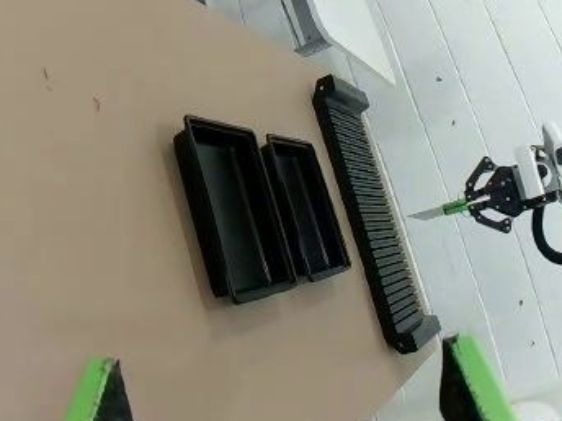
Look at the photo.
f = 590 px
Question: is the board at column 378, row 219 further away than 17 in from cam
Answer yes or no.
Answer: Yes.

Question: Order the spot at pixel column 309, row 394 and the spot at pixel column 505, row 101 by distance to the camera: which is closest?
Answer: The spot at pixel column 309, row 394.

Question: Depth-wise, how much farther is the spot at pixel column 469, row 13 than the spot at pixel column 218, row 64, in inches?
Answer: About 49.5 in.

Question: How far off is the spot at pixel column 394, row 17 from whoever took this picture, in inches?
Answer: About 83.8 in.

